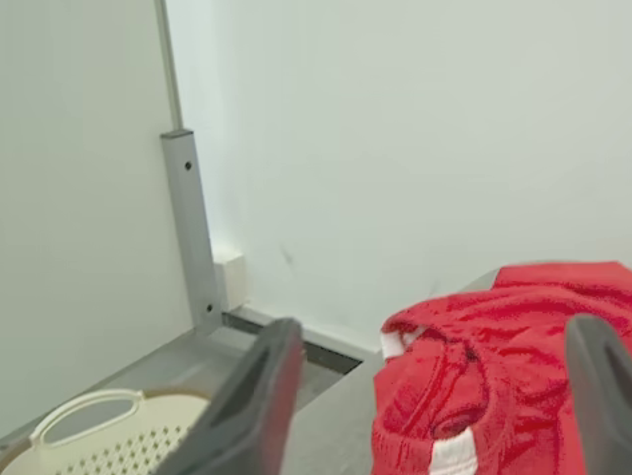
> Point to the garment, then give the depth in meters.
<525, 427>, 0.293 meters
